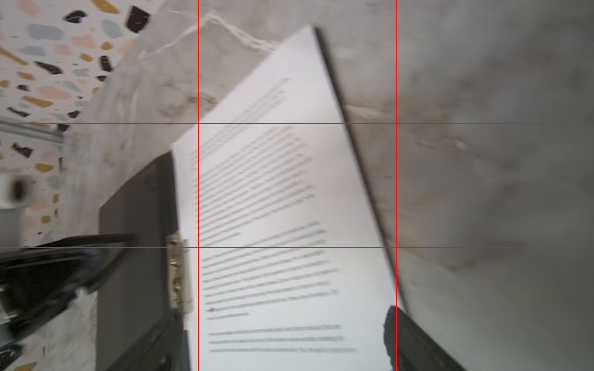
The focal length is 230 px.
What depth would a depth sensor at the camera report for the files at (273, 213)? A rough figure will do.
19cm
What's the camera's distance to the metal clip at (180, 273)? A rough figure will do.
25cm
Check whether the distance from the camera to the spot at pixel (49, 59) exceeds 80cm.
No
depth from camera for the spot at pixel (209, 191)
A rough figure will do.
24cm
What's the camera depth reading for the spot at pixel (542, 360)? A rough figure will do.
10cm
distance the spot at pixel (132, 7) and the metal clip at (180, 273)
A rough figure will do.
45cm
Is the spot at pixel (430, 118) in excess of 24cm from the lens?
No
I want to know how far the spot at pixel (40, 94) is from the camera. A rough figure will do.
53cm
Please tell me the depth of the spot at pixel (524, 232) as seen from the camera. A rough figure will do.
11cm
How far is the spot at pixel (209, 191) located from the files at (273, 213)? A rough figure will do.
9cm
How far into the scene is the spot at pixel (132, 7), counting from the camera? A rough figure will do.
39cm
